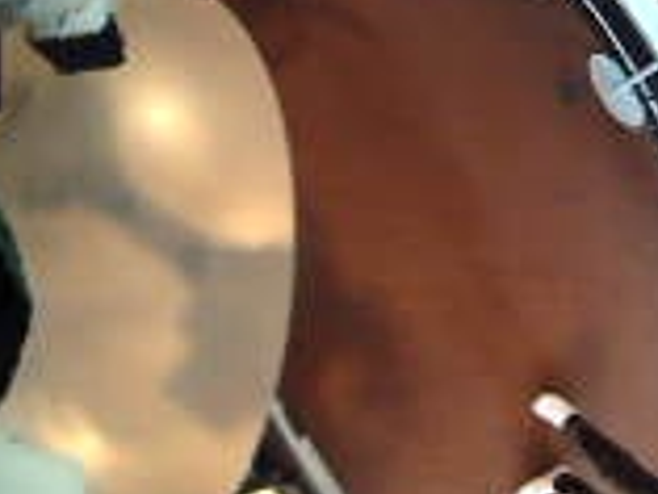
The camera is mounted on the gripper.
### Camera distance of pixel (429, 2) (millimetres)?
1374

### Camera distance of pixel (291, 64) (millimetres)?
1247

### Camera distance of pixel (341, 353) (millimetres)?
1057

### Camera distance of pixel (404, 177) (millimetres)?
1184

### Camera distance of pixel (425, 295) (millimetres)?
1108

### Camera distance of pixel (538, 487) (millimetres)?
913

